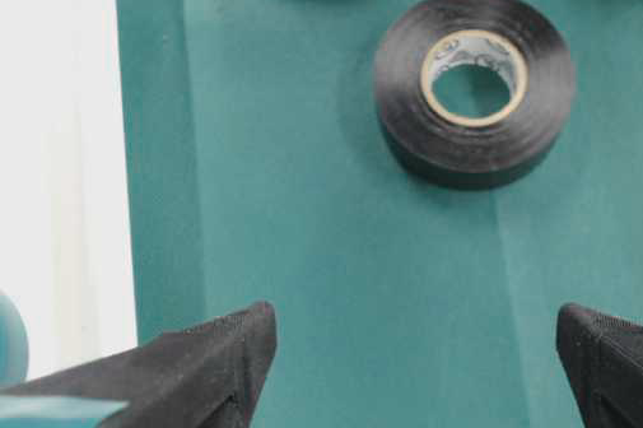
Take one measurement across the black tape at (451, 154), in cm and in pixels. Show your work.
Real span ≈ 6.9 cm
Opposite edges: (376, 89), (573, 89)
Span in pixels = 573 − 376 = 197 px
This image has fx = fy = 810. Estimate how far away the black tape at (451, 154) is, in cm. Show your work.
Depth = focal length × real span / span in pixels = 810 × 6.9 / 197 = 28.4 cm
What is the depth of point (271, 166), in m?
0.295
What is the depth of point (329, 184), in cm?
29.4
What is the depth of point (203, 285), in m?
0.284
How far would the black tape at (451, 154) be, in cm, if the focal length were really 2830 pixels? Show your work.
Depth = focal length × real span / span in pixels = 2830 × 6.9 / 197 = 99.1 cm
